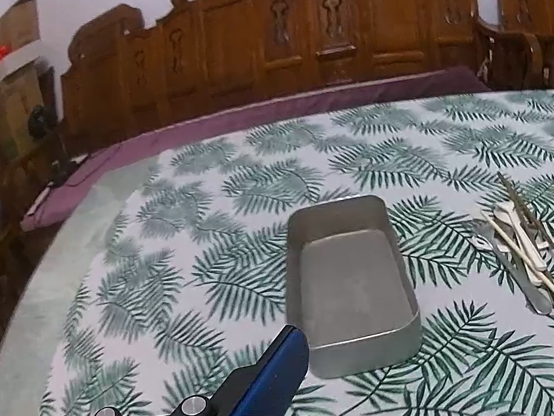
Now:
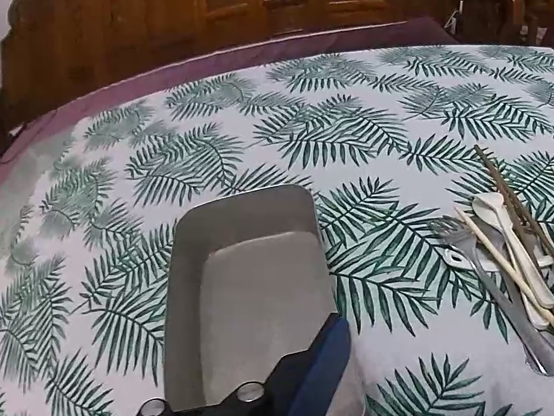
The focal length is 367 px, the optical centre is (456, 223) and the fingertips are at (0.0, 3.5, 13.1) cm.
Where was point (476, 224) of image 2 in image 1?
[495, 222]
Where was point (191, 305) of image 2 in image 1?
[297, 275]
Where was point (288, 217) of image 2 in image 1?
[367, 218]
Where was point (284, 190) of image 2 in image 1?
[364, 199]
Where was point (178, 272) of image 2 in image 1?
[291, 253]
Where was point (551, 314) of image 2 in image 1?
[544, 276]
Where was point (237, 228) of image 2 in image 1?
[332, 224]
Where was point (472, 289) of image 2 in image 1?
[491, 262]
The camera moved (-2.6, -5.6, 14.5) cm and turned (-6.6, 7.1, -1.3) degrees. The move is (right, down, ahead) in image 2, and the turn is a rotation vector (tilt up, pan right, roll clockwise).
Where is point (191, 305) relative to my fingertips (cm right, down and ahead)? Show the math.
Match in image 1: (297, 275)
Lens distortion: too large to triangulate
Depth by eye ≈ 22.8 cm
Right of the camera ≈ -20.8 cm
Down from the camera ≈ 6.4 cm
Offset = (right, down, depth) - fingertips = (-20.8, 6.4, 22.8) - (0.0, 3.5, 13.1) = (-20.8, 2.9, 9.7) cm
Would the fingertips close on that exact spot? no
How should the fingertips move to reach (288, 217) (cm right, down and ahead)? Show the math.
Match in image 1: (367, 218)
Lens distortion: significant, but it mostly cancels in the depth
Without the rotation = (367, 218) rotated by (6.6, -7.1, 1.3) degrees = (317, 172)
Shift in y = 172 - 217 = -45 px
Pixels from centre = 172 - 223 = -51 px
Depth = (focal length × move down - pixels from centre × move ahead) / shift = (367 × (-5.6) - (-51) × 14.5) / (-45) = (-2055.2 - (-739.5)) / (-45) = -1315.7 / (-45) = 29.2 cm
Right of the camera ≈ -14.5 cm
Down from the camera ≈ -0.5 cm
Offset = (right, down, depth) - fingertips = (-14.5, -0.5, 29.2) - (0.0, 3.5, 13.1) = (-14.5, -4.0, 16.1) cm
Would the fingertips close on that exact spot? no
